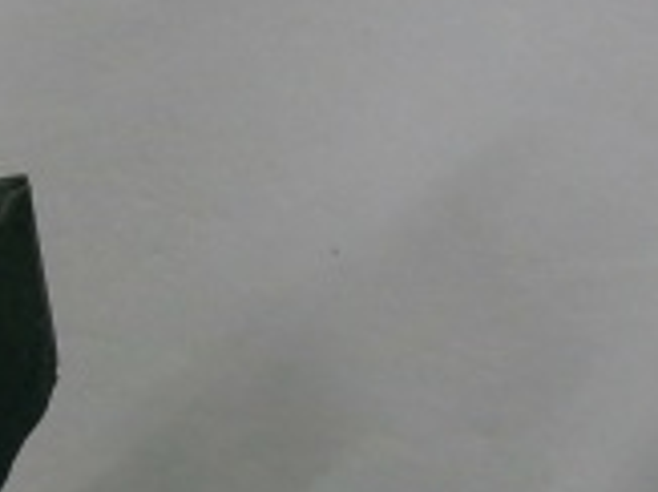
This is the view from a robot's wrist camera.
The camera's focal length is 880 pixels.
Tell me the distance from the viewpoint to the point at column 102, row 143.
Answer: 16.1 centimeters.
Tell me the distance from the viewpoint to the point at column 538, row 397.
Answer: 14.7 centimeters.
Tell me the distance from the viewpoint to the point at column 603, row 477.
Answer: 14.2 centimeters.
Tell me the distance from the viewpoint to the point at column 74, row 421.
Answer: 14.1 centimeters.
